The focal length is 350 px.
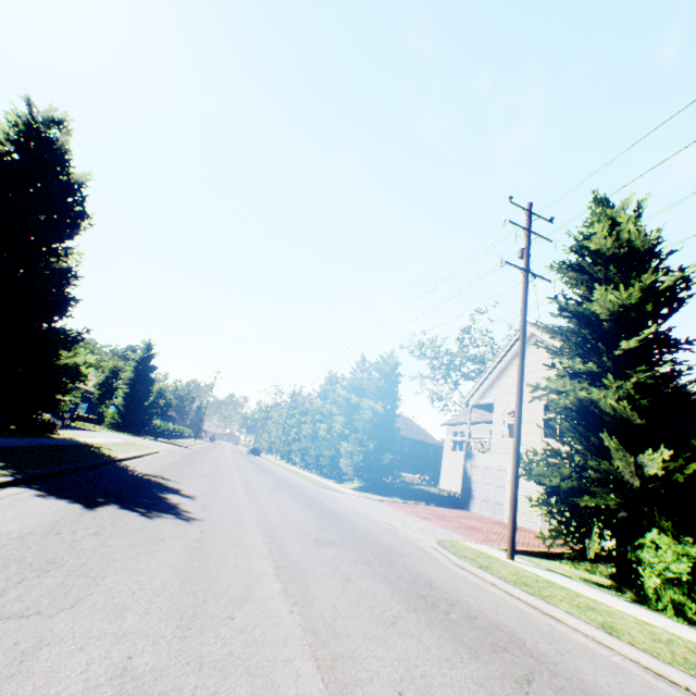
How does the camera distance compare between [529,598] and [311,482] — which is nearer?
[529,598]

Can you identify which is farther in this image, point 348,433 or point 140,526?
point 348,433

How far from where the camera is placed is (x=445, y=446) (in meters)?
33.9

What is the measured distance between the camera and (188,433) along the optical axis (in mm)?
74188

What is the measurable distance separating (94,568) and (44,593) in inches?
27.5

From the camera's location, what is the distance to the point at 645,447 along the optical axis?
935cm

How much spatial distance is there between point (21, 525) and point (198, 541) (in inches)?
84.4

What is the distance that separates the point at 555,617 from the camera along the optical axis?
17.8 ft

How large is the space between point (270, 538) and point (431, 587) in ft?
9.40

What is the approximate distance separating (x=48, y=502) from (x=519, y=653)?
6.92 metres

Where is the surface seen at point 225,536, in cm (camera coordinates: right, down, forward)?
(-204, 315, 581)

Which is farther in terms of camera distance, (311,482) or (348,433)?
(348,433)

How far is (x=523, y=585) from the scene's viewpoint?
21.7ft

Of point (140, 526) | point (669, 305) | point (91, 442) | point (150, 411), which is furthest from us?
point (150, 411)

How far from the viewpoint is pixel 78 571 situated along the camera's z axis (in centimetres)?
344

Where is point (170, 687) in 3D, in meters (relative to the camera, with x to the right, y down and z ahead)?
(-1.11, 2.12, 2.17)

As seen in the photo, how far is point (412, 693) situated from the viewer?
8.75 ft

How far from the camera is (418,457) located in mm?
60219

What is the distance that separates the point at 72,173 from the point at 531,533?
1063 inches

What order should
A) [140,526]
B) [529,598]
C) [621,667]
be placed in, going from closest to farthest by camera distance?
[621,667] → [140,526] → [529,598]

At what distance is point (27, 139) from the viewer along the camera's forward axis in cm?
1488

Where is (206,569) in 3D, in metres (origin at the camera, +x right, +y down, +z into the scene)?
(-1.72, 2.68, 4.21)

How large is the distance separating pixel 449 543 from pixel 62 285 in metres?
17.9
